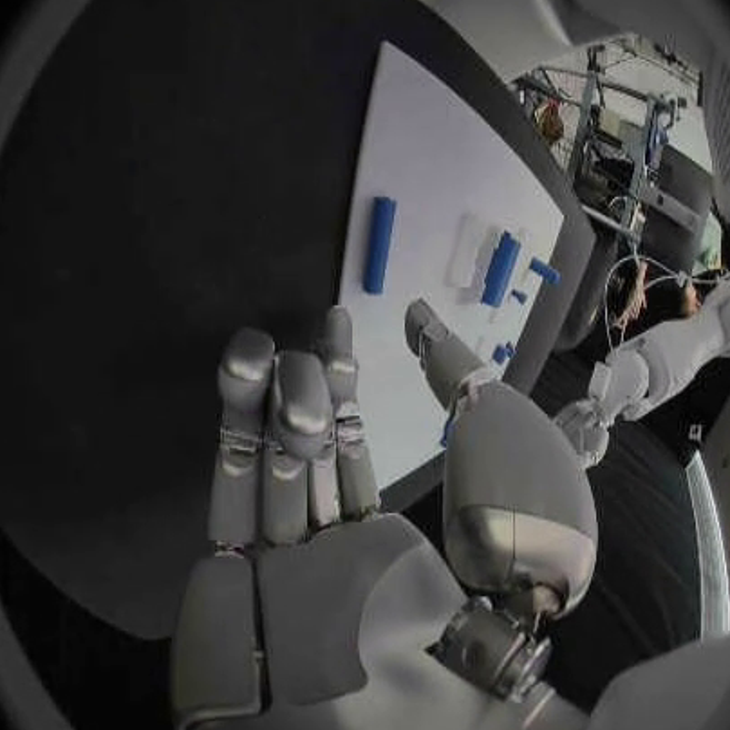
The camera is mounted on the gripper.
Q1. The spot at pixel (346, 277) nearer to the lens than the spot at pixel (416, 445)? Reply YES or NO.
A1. YES

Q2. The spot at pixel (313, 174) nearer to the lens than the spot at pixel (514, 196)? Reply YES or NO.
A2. YES

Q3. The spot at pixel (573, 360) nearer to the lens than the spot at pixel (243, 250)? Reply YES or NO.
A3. NO

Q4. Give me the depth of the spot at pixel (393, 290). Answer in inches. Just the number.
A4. 7.3

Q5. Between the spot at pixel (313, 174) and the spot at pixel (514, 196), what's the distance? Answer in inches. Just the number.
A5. 8.4

